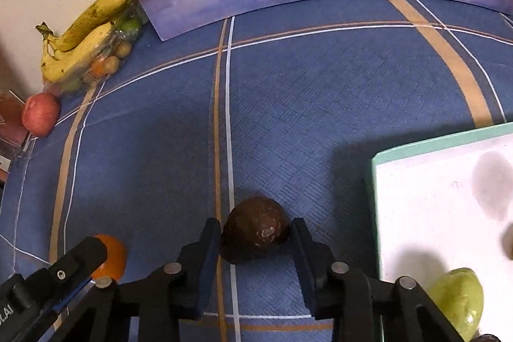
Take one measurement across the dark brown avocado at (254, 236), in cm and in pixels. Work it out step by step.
True size: about 2.9 cm
Endpoints: (233, 208), (267, 252)
Size in pixels = sqrt((267 - 233)^2 + (252 - 208)^2) = 56 px
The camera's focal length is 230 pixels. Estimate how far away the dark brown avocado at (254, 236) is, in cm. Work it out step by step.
Depth = focal length * true size / size in pixels = 230 * 2.9 / 56 = 11.9 cm
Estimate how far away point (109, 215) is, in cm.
17.4
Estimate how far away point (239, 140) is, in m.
0.162
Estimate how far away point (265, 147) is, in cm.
15.4
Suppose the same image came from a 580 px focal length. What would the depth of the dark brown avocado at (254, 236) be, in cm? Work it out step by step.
Depth = focal length * true size / size in pixels = 580 * 2.9 / 56 = 30.0 cm
